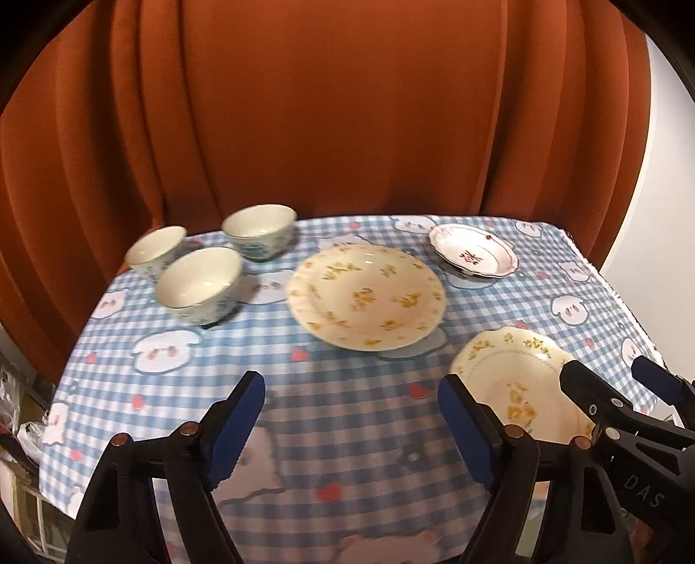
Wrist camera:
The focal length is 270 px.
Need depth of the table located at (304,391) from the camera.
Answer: 27.2 centimetres
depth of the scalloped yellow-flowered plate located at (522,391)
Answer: 26.0 centimetres
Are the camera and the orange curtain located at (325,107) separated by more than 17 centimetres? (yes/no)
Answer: yes
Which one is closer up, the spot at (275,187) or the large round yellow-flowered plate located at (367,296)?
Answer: the large round yellow-flowered plate located at (367,296)
